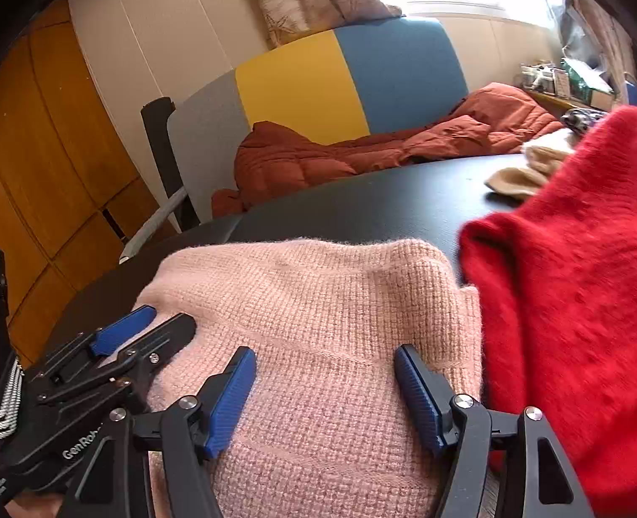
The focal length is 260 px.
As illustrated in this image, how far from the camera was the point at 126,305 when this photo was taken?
1.100 ft

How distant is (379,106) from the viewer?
0.708 meters

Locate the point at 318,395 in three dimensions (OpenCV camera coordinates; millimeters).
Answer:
(0, 58, 101)

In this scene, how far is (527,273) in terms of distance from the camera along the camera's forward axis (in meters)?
0.125

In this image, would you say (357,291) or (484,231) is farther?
(484,231)

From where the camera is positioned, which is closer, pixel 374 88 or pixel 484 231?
pixel 484 231

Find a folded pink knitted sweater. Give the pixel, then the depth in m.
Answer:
[324, 290], 0.146 m

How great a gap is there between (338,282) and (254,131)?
65.3 centimetres

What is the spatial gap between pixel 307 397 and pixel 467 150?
1.285ft

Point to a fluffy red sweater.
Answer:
(577,303)

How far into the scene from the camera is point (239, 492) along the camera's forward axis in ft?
0.209

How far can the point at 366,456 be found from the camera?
7.4cm

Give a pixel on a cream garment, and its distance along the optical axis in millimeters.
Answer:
[526,172], 198 millimeters

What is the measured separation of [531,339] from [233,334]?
0.165 metres

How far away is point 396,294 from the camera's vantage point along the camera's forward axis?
126 mm

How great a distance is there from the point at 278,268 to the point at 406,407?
113 millimetres

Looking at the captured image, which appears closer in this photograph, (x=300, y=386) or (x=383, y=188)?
(x=300, y=386)

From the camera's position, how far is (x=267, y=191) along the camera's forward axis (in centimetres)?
56.7

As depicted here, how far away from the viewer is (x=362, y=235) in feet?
0.809

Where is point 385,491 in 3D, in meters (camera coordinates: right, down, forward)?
(0.023, 0.079, 0.059)

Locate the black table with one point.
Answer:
[366,206]
